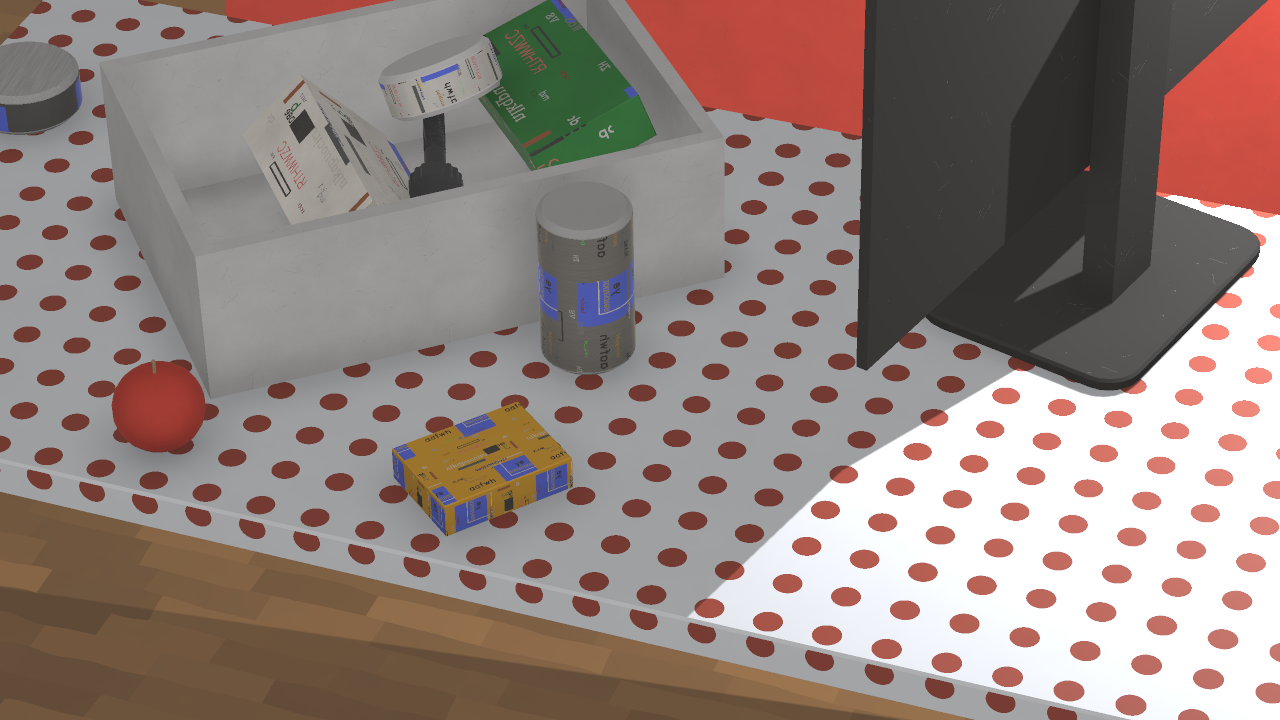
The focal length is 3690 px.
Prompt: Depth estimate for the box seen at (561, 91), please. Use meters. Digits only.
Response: 2.64

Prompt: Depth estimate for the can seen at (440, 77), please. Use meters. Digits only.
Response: 2.60

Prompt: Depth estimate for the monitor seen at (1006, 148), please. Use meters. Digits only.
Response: 2.42

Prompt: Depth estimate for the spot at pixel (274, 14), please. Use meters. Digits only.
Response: 3.31

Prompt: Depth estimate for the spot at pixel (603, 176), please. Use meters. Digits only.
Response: 2.55

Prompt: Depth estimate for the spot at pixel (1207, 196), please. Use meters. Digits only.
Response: 3.07

